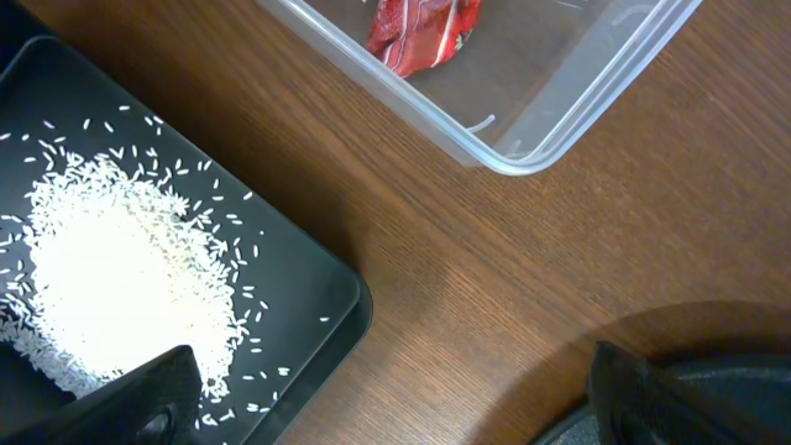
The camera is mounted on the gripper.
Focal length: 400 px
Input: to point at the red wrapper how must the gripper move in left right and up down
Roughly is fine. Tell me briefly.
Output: Approximately 1 cm to the right and 7 cm up.
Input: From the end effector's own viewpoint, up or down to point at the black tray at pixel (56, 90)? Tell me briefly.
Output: I'd say up.
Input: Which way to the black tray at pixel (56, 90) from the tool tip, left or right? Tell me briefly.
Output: Hmm, left.
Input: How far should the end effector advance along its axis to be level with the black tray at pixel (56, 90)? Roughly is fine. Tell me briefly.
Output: Approx. 17 cm.
